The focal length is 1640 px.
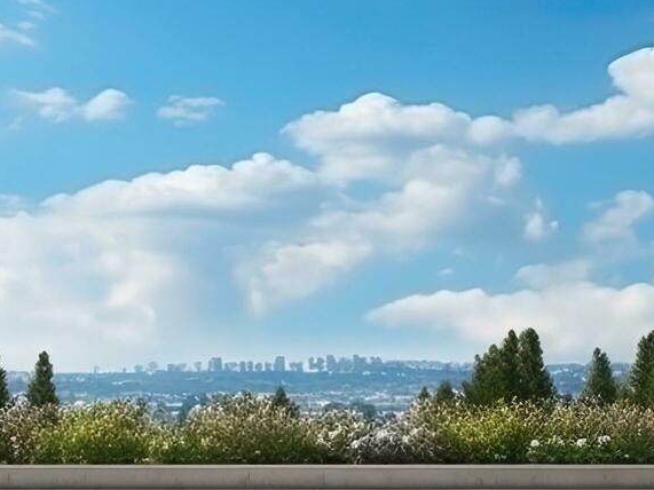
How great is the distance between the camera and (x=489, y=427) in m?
29.7

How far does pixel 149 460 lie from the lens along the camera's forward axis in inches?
1131

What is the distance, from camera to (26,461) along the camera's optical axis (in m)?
28.7

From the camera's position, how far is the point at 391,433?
29174mm

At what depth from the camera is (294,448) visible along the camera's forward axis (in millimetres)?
28864

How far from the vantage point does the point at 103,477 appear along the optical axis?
2778cm

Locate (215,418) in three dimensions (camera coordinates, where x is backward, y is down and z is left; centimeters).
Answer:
(-2935, 312, 200)

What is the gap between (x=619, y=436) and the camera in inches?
1158

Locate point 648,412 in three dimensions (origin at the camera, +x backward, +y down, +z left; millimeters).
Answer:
(-30450, 3082, -5878)

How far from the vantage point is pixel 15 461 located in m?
28.7

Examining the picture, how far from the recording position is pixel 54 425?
2943 cm

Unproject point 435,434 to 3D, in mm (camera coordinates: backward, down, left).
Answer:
(-29221, 3364, -1916)
